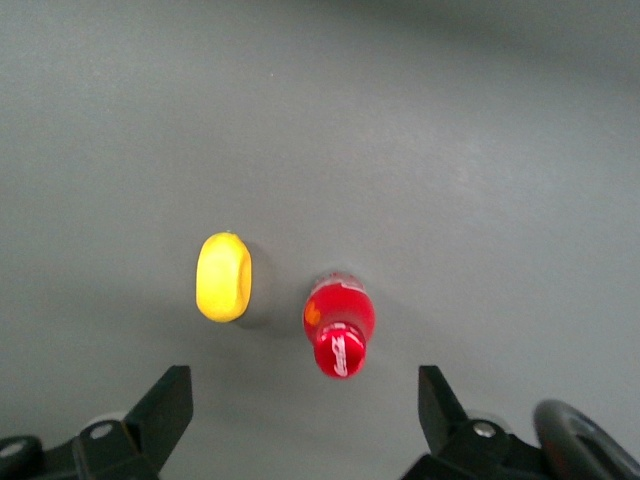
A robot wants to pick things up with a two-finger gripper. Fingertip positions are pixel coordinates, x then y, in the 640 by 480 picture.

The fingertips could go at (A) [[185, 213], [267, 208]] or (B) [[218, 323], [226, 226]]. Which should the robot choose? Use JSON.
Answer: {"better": "B", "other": "misses"}

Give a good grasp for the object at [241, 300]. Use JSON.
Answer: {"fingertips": [[194, 273], [261, 277]]}

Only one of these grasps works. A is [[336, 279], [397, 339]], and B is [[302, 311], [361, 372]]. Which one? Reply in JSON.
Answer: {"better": "B", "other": "slips"}

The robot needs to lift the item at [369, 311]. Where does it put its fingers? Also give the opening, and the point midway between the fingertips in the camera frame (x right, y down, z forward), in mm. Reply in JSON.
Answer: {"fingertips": [[311, 286], [377, 377]], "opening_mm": 63, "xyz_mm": [11, 51, 215]}

